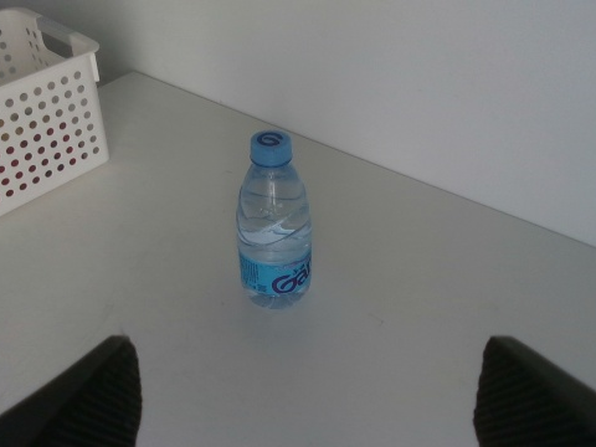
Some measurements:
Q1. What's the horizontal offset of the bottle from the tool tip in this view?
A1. 0.011 meters left

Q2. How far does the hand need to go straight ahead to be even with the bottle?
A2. 0.313 meters

